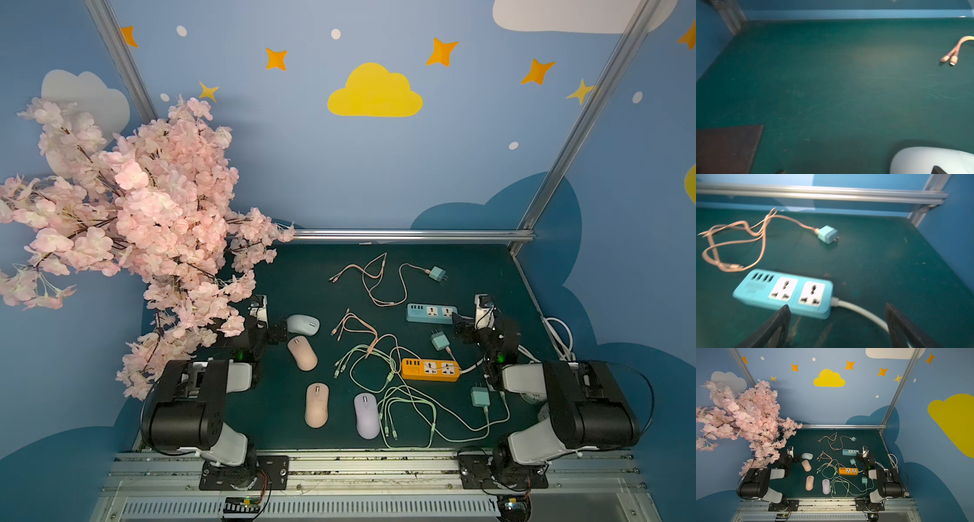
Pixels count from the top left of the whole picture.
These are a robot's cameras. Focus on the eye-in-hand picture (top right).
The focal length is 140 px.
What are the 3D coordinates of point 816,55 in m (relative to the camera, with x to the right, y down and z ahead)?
(-0.032, -0.056, 0.284)

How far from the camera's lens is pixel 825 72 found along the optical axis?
254 mm

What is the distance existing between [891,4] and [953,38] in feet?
0.53

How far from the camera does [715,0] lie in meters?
0.35

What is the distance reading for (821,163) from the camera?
16.5 cm

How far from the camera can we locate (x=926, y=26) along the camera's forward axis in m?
0.32

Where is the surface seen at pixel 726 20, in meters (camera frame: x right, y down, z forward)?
(-0.253, -0.148, 0.391)

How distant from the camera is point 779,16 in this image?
392 mm

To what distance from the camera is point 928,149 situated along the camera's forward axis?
14.1cm

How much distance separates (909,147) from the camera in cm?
16.1

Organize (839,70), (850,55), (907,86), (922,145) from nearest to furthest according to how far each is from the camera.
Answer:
(922,145)
(907,86)
(839,70)
(850,55)

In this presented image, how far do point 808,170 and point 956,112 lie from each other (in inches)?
8.11

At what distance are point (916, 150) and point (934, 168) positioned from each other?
71 millimetres

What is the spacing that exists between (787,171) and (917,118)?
0.17 meters

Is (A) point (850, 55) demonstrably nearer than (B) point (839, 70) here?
No

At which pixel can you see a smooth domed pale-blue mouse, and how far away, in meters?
(914,169), 0.126 meters

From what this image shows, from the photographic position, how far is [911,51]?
266 mm

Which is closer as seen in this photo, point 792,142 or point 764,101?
point 792,142
